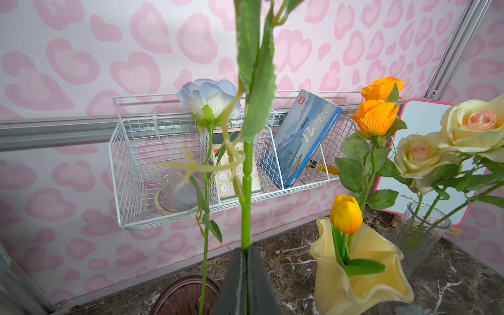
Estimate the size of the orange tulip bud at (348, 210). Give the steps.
Real size ≈ 4.1 cm
Opposite edges: (341, 231), (353, 197)
Apparent size = √((353 − 341)² + (231 − 197)²) = 36 px
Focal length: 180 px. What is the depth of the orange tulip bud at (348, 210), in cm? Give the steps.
Distance from the camera = focal length × real size ÷ apparent size = 180 × 4.1 ÷ 36 = 20.5 cm
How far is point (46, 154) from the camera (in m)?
0.299
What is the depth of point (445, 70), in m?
0.582
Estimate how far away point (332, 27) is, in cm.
40.1
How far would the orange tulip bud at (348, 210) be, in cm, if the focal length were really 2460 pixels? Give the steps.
Distance from the camera = focal length × real size ÷ apparent size = 2460 × 4.1 ÷ 36 = 280.2 cm
